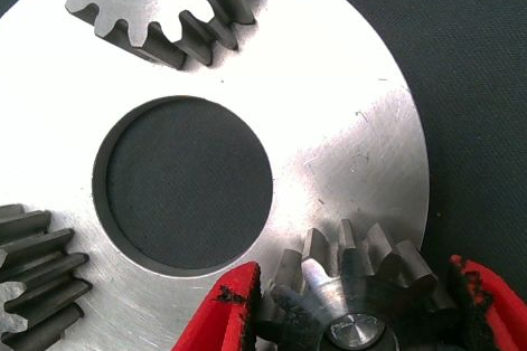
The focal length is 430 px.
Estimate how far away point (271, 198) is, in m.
0.12
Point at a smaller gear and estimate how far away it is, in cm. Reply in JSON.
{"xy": [356, 313], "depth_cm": 8.2}
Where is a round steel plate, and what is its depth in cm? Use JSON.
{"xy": [314, 82], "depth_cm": 11.9}
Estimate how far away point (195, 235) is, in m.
0.13
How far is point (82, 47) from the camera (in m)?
0.12
